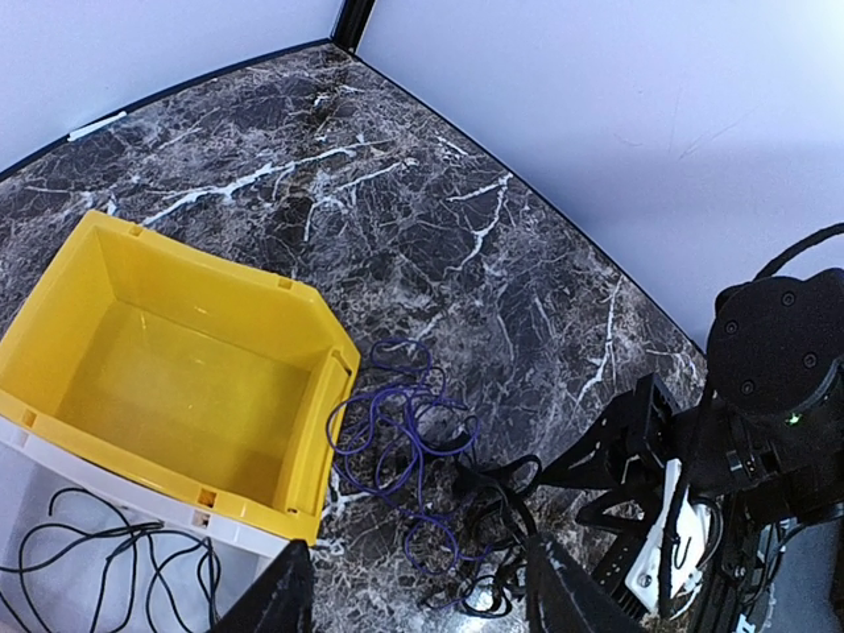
Q: lateral offset of the yellow bin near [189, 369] from the end effector's fingertips.
14.1 centimeters to the left.

I need the approach-axis distance from the fingertips to the yellow bin.
15.9 centimeters.

